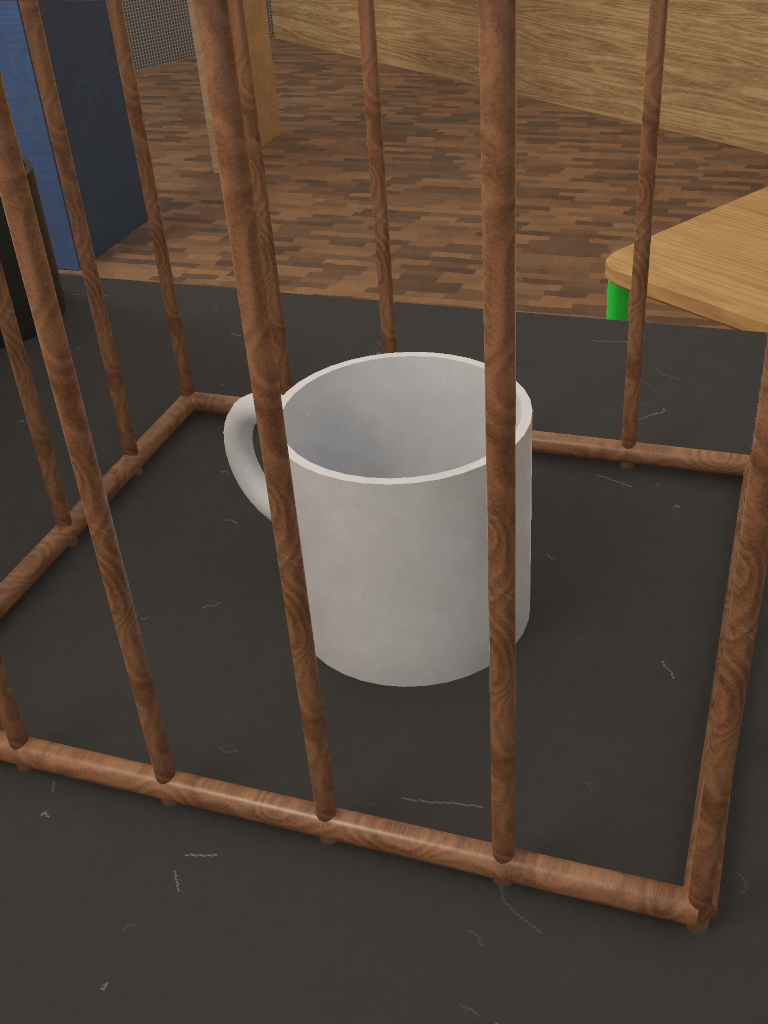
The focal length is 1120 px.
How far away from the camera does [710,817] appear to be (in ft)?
0.814

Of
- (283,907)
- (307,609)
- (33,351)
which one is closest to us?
(307,609)

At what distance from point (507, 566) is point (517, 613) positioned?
130 mm

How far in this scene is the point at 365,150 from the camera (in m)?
3.405

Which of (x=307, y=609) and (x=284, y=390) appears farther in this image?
(x=284, y=390)

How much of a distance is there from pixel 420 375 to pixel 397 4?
13.545 ft

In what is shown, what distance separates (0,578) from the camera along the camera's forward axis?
408 millimetres

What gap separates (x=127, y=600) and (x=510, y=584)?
9.9 centimetres

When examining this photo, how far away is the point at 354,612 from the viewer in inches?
13.22

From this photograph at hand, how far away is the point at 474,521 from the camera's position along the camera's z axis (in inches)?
12.54

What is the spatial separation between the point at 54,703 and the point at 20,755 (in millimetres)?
30

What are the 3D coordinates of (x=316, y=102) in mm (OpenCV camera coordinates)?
(-234, -1419, 3887)

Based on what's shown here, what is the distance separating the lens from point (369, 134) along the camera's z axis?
0.398 meters

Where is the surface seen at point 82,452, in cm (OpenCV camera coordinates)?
(-6.7, -1.3, 24.9)

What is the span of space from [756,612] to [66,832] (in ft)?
0.649

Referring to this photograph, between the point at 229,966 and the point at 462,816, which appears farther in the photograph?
the point at 462,816

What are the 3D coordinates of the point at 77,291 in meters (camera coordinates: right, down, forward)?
(-0.170, -0.122, 0.622)

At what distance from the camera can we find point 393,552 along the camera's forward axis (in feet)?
1.044

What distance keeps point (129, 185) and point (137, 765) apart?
281.9 centimetres

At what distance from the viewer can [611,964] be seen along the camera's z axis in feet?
0.874

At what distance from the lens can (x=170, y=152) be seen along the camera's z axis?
3.520 meters

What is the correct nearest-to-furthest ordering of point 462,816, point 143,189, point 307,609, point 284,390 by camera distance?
point 307,609, point 462,816, point 143,189, point 284,390
